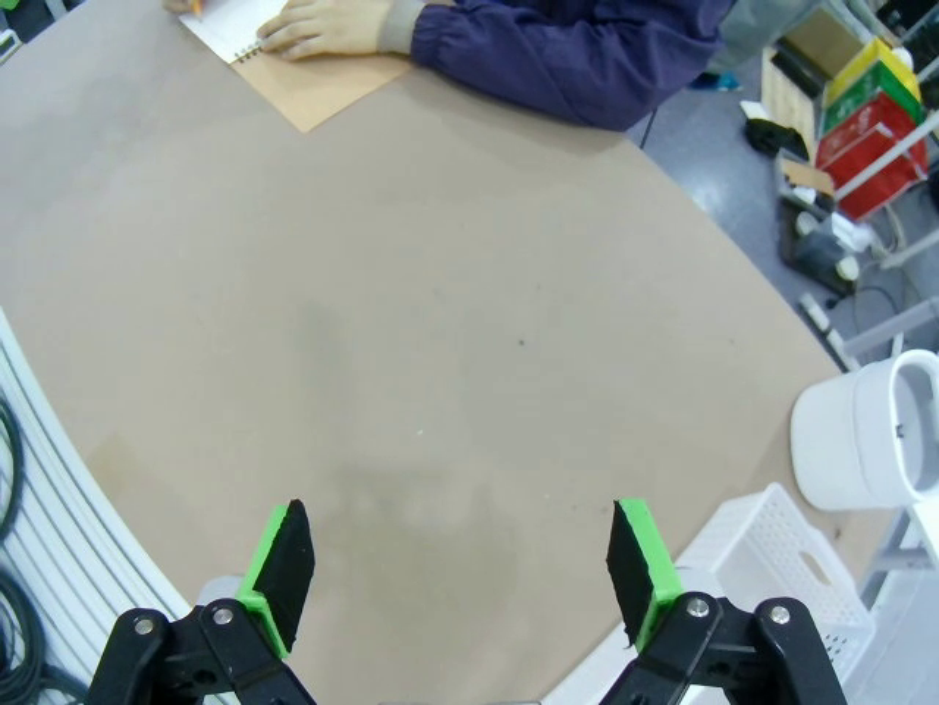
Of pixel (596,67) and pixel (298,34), pixel (596,67) is higher.
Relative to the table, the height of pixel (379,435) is 0.0 centimetres.
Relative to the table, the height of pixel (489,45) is 6.4 centimetres.
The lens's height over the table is 40.8 centimetres.
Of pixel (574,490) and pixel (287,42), pixel (287,42) is higher.
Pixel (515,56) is 6.3 centimetres above the table.
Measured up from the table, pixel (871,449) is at 10.9 centimetres.
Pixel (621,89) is 6.6 centimetres above the table.
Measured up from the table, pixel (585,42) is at 8.0 centimetres.
